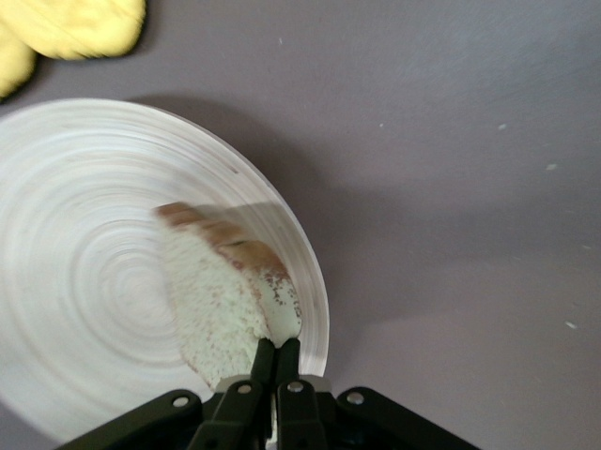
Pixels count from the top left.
**Which has the larger depth value, the spot at pixel x=285, y=260 or the spot at pixel x=133, y=298?**
the spot at pixel x=133, y=298

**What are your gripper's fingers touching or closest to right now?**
The fingertips are at the lower edge of the piece of bread and seem to be touching or gripping it.

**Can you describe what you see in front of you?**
A round, whitish plate with a swirled ring pattern sits on a plain grey surface, with a piece of bread on it and a black gripper reaching in from the bottom. Part of a yellow, fabric-like item with dark edging shows in the top left corner. A few tiny pale specks are scattered on the grey surface.

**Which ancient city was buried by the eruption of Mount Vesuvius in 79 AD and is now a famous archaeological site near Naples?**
That city was Pompeii.

**From the camera's point of view, is the spot at pixel x=366, y=322 or the spot at pixel x=214, y=246 farther away?**
the spot at pixel x=366, y=322

**Please tell me whether the spot at pixel x=144, y=35 or the spot at pixel x=135, y=288 is farther from the camera.**
the spot at pixel x=135, y=288

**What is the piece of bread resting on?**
The bread is at the right side of the round, whitish plate.

**camera to the bread near x=221, y=300 distance pls
Round it.**
17cm

